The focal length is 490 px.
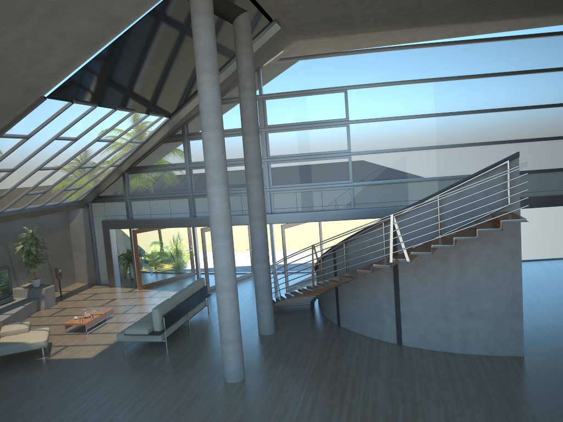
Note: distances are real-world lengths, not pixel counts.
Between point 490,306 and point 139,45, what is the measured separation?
25.9 feet

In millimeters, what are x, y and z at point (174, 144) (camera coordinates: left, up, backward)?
(3357, 2087, -15229)

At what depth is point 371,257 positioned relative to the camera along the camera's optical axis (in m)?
9.87

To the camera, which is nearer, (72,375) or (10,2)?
(10,2)

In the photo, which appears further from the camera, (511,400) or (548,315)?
(548,315)

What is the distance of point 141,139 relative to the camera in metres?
13.9

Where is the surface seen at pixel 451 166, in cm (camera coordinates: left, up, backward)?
(-482, 125, -1380)

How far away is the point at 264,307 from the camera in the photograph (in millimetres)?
10724

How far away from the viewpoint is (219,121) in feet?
26.7

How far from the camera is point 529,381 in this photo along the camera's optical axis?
778 centimetres

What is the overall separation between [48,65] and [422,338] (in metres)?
8.19

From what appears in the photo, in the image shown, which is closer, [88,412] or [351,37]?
[88,412]

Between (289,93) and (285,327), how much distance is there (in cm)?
671

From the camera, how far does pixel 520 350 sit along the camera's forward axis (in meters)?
8.69

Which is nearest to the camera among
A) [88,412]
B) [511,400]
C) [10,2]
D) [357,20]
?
[10,2]

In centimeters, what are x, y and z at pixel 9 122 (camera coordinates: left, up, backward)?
(493, 161, -885)

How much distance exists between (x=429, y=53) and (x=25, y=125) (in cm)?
1031

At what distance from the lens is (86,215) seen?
1695 cm

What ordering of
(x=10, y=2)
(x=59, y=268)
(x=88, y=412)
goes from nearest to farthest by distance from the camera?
1. (x=10, y=2)
2. (x=88, y=412)
3. (x=59, y=268)

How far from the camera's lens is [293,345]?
1006 centimetres

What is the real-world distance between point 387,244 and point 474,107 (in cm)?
632

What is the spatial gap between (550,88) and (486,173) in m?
6.86

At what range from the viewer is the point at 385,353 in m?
9.32
